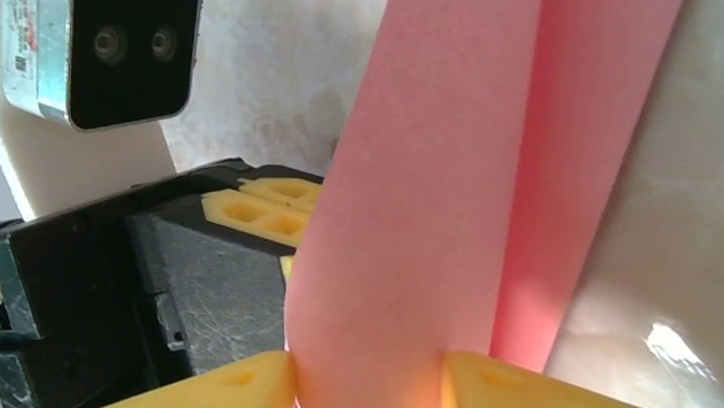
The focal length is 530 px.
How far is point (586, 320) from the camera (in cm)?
10.4
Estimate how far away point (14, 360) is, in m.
0.101
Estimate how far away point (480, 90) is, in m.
0.086
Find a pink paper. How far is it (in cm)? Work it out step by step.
Pixel: (394, 285)
Endpoints: (337, 151), (514, 181)
Span in the image = sqrt((514 - 337)^2 + (181 - 151)^2) = 180 px
True span: about 3.1 cm
Distance = focal length * true span / span in the image = 530 * 3.1 / 180 = 9.1 cm
